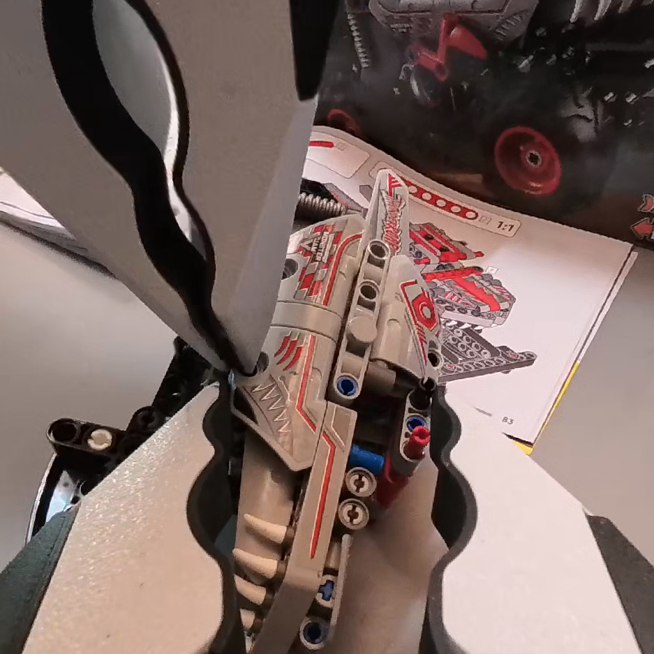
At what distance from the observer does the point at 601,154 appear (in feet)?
0.830

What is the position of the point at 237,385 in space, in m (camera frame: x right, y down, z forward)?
(-0.022, 0.016, 0.139)

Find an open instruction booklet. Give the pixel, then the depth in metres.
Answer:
(553,293), 0.249 metres

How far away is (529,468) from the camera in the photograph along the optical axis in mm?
99

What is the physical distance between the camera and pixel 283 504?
0.125 meters

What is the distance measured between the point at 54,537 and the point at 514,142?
0.252 metres

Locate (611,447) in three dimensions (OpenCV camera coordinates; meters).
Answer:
(0.099, 0.044, 0.191)

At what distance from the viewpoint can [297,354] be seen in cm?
14.1

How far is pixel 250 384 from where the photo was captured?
0.138 metres

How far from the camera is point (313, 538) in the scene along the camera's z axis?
4.49 inches

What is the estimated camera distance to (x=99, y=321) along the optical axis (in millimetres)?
258

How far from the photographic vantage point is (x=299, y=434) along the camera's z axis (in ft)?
0.419
